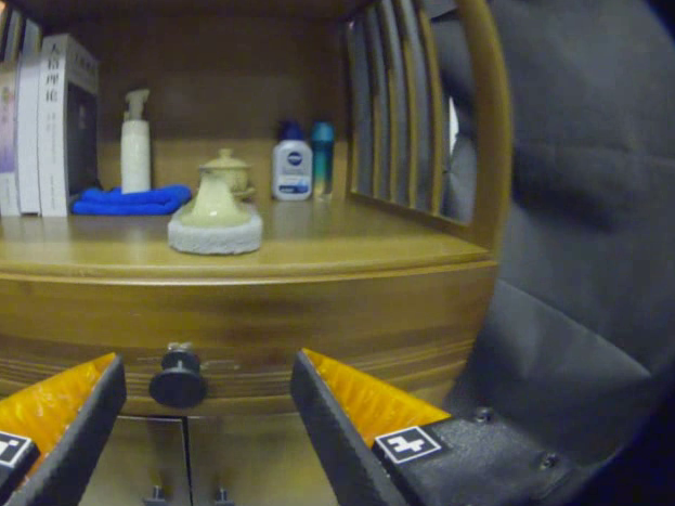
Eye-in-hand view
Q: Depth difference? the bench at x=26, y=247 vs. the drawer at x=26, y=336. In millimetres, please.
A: 26
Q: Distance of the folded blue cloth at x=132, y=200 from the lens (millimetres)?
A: 348
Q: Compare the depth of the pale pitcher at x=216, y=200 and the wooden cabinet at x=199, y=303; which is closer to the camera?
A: wooden cabinet
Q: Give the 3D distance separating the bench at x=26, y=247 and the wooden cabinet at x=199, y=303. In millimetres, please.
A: 161
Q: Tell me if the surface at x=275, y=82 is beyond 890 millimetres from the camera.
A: no
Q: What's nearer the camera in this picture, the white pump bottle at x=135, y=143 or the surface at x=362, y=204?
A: white pump bottle at x=135, y=143
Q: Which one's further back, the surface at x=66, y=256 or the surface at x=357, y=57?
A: surface at x=357, y=57
